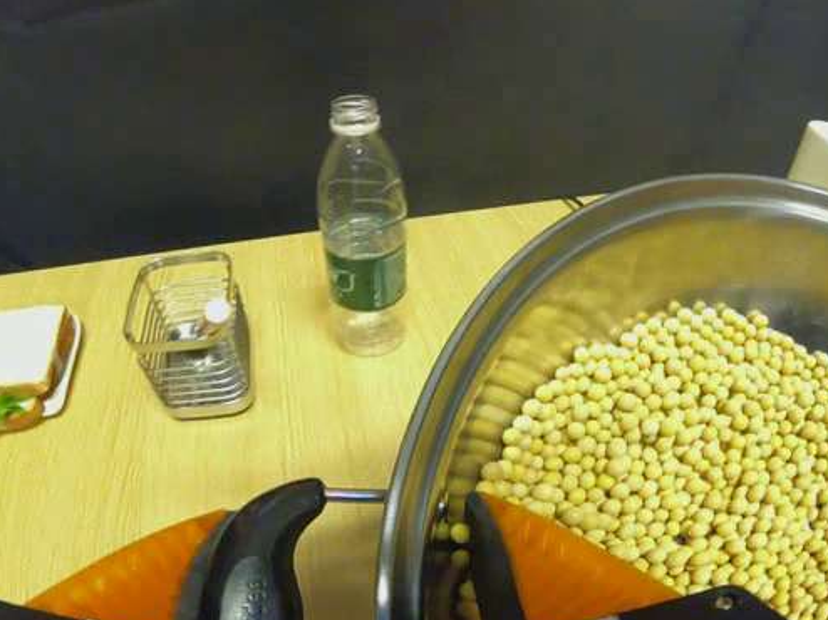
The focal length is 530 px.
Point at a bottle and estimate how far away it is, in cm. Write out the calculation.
Pixel: (361, 175)
Edge pixels: (320, 224), (404, 224)
Span in pixels = 404 − 320 = 84 px
Physical span ≈ 5.2 cm
Distance = focal length × physical span ÷ span in pixels = 530 × 5.2 ÷ 84 = 32.8 cm
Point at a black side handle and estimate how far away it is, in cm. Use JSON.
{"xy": [255, 614], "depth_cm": 8.5}
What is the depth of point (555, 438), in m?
0.160
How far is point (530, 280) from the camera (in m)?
0.147
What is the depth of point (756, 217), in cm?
15.9
